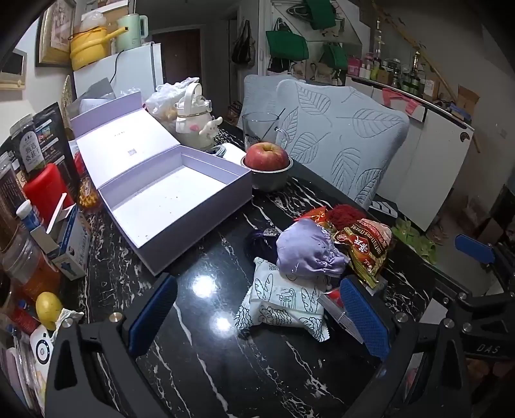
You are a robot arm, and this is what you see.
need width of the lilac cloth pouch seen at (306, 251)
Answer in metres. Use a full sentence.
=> In reality, the lilac cloth pouch seen at (306, 251) is 0.059 m wide.
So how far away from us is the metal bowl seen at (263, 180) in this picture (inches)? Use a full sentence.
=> Looking through the camera, the metal bowl seen at (263, 180) is about 13.6 in away.
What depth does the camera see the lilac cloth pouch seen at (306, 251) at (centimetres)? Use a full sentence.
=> Relative to the camera, the lilac cloth pouch seen at (306, 251) sits at a depth of 17.7 cm.
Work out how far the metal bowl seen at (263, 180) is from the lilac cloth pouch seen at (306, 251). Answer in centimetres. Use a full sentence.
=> The Euclidean distance from the metal bowl seen at (263, 180) to the lilac cloth pouch seen at (306, 251) measures 19.7 cm.
